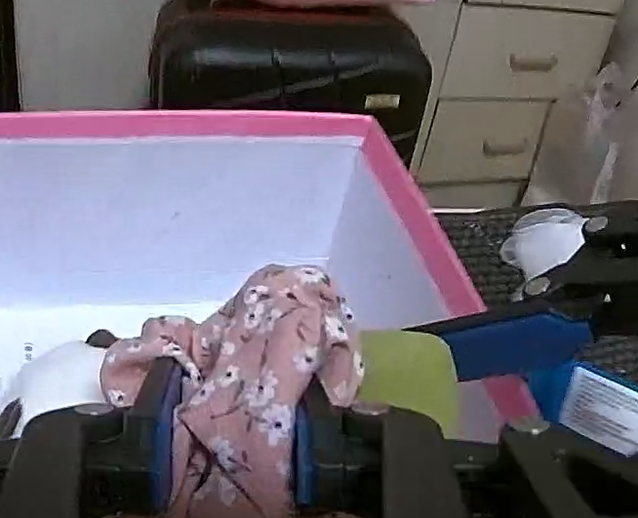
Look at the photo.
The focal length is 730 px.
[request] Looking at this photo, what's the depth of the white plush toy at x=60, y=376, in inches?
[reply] Close to 8.7 inches.
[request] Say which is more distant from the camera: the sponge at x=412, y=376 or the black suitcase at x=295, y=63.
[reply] It would be the black suitcase.
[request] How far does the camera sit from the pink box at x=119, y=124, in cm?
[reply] 27.3 centimeters from the camera.
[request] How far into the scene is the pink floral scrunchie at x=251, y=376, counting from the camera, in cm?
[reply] It's roughly 12.3 centimeters from the lens.
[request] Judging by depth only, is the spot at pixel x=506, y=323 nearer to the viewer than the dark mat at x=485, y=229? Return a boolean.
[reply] True
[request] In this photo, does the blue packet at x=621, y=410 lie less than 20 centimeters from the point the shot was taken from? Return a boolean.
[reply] False
